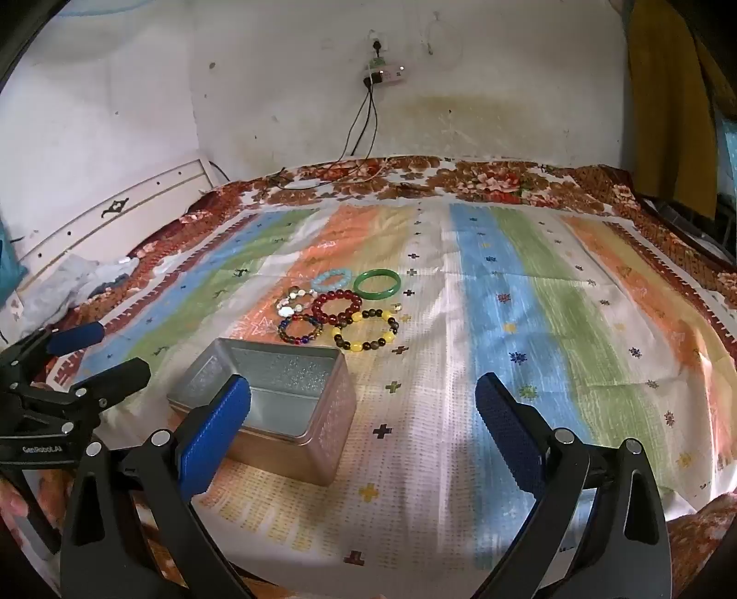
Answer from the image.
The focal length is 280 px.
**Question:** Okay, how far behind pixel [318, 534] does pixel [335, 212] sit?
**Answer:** around 61 centimeters

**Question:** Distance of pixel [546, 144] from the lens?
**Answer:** around 86 centimeters

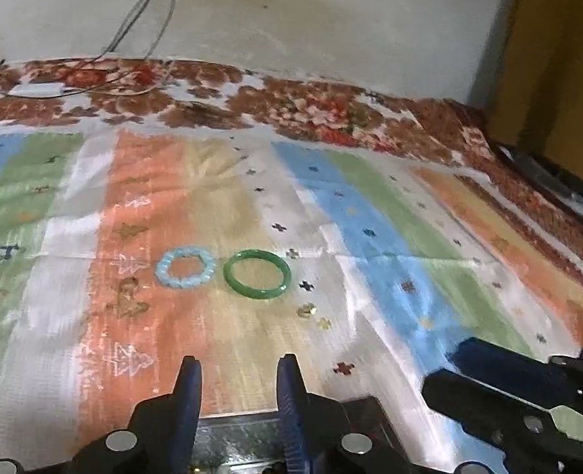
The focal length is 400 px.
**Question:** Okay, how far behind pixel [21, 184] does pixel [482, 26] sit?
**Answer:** around 73 centimeters

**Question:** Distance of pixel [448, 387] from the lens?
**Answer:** around 13 centimeters

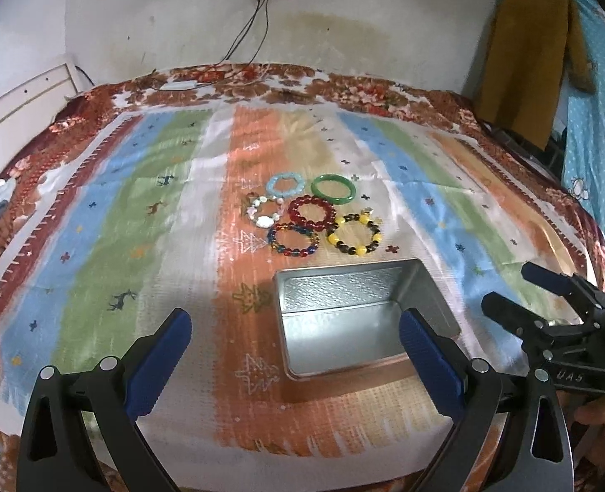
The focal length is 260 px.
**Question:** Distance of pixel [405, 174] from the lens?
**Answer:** around 50 centimeters

